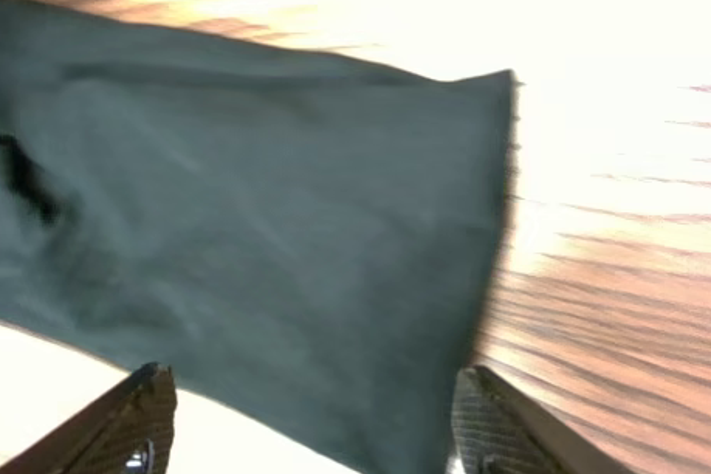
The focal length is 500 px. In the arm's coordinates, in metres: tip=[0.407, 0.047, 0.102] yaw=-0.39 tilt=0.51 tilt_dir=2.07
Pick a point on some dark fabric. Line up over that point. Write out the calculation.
Dark fabric: pixel (202, 202)
Going straight down, the gripper lands at: (428, 267)
Offset right in the image: about -0.103 m
Offset up in the image: about 0.021 m
Image right, in the arm's axes = (cos(yaw), sin(yaw)) = (cos(-0.39), sin(-0.39)) = (0.925, -0.380)
Image up, in the arm's axes = (-sin(yaw), cos(yaw)) = (0.380, 0.925)
Move = offset right * image right + offset up * image up = -0.103 * (0.925, -0.380) + 0.021 * (0.380, 0.925) = (-0.087, 0.059) m
Target = tip + move = (0.407, 0.047) + (-0.087, 0.059) = (0.320, 0.106) m
Distance to move = sqrt((-0.087)^2 + 0.059^2) = 0.105 m
Lined up before the move (within 0.02 m)? 0.105 >= 0.02, so no
